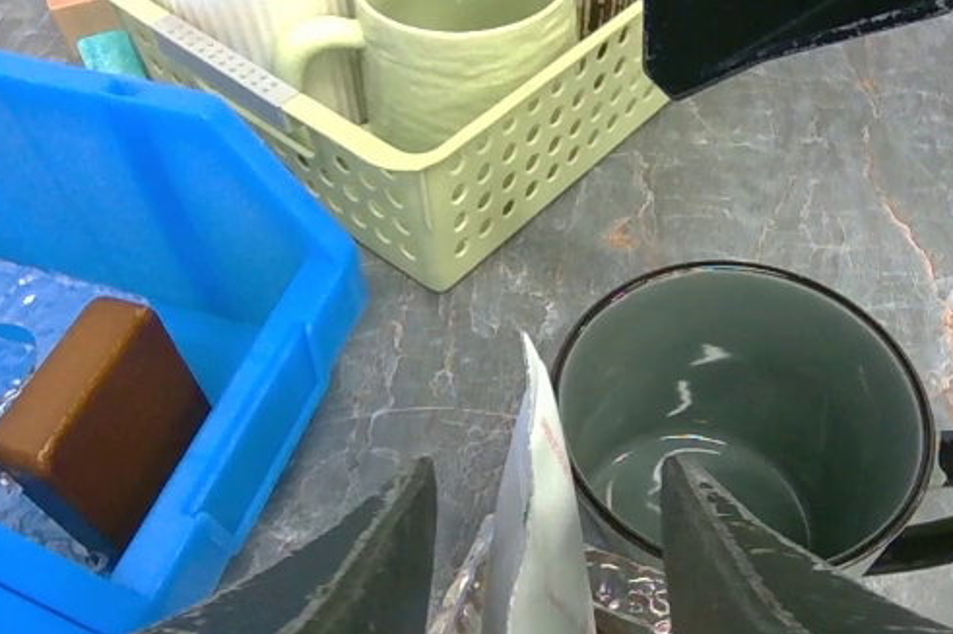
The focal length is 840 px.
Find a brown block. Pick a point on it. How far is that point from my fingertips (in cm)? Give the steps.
Where the fingertips would meet: pixel (549, 480), depth ≈ 14.9 cm
Brown block: pixel (98, 425), depth ≈ 24.1 cm
Ahead = object depth - fingertip depth = 24.1 - 14.9 = 9.2 cm
Right of the fingertips ≈ -13.2 cm
Down from the fingertips ≈ -0.4 cm
Straight-line distance = √(ahead² + right² + down²) = √(9.2² + (-13.2)² + (-0.4)²) = 16.1 cm
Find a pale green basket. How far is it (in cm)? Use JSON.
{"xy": [435, 206], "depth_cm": 31.2}
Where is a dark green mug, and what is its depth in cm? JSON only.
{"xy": [726, 363], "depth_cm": 24.4}
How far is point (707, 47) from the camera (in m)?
0.18
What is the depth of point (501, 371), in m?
0.34
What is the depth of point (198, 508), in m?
0.24
